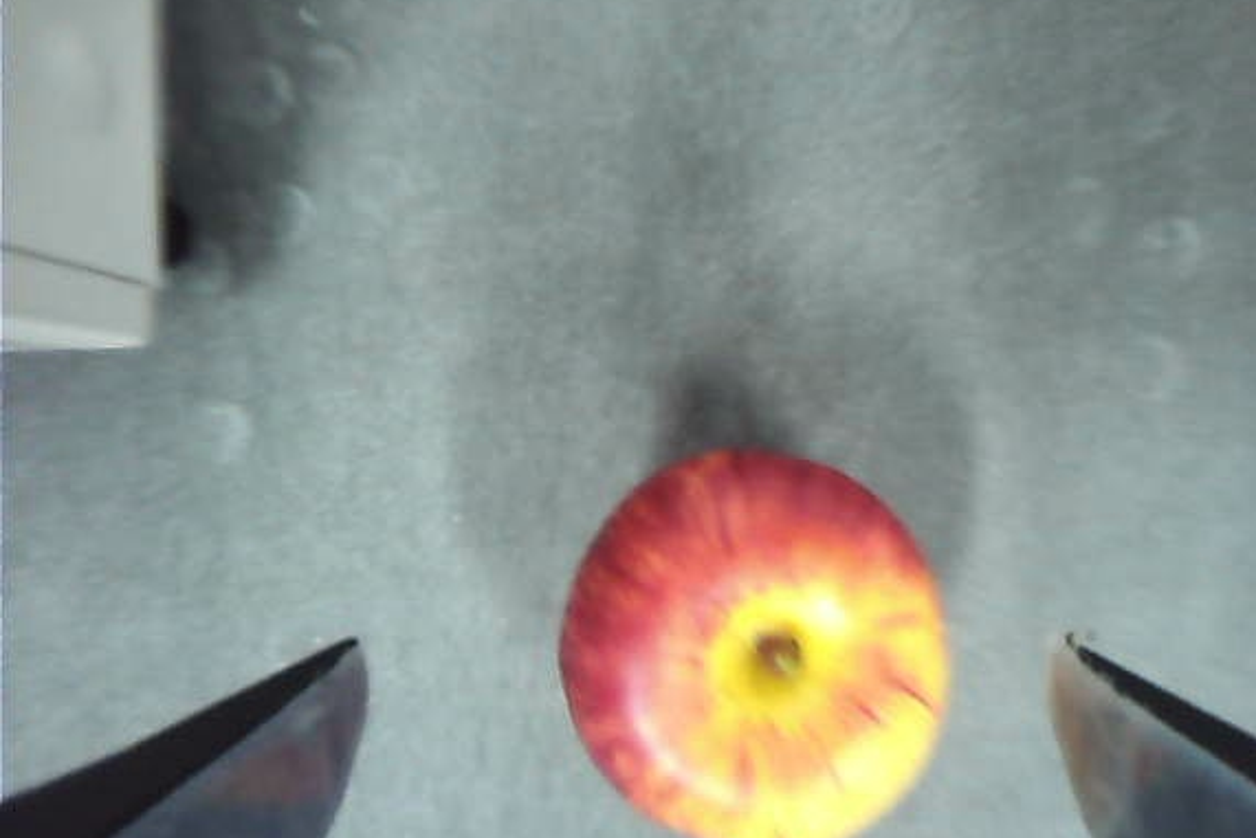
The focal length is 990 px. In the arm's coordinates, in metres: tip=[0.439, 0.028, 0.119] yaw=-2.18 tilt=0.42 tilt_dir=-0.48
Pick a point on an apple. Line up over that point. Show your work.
Apple: pixel (759, 649)
Where the gripper would land: (731, 633)
Offset right in the picture ≈ 0.005 m
Offset up in the picture ≈ -0.002 m
Picture right, in the arm's axes = (cos(yaw), sin(yaw)) = (cos(-2.18), sin(-2.18)) = (-0.572, -0.820)
Picture up, in the arm's axes = (-sin(yaw), cos(yaw)) = (0.820, -0.572)
Move = offset right · picture right + offset up · picture up = 0.005 · (-0.572, -0.820) + (-0.002) · (0.820, -0.572) = (-0.004, -0.003) m
New position = tip + move = (0.439, 0.028) + (-0.004, -0.003) = (0.435, 0.025) m
Distance to move = √((-0.004)² + (-0.003)²) = 0.005 m
Lined up before moving (within 0.02 m)? 0.005 < 0.02, so yes
